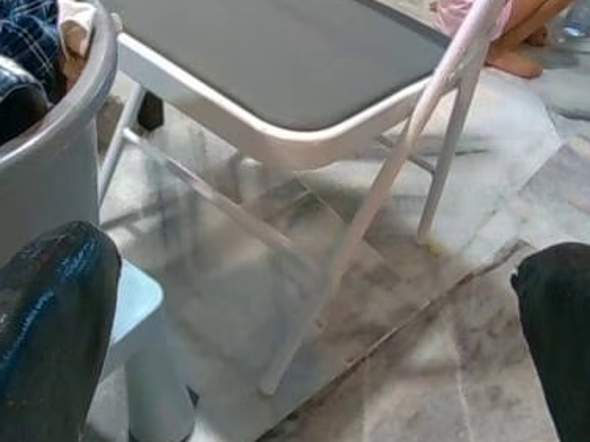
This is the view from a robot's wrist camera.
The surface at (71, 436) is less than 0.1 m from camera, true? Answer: yes
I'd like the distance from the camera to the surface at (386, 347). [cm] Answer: around 97 cm
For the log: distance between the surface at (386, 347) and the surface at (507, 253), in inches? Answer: around 13 in
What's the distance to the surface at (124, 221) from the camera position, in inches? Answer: around 42 in
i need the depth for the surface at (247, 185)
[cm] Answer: around 117 cm
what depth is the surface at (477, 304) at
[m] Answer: around 1.05 m
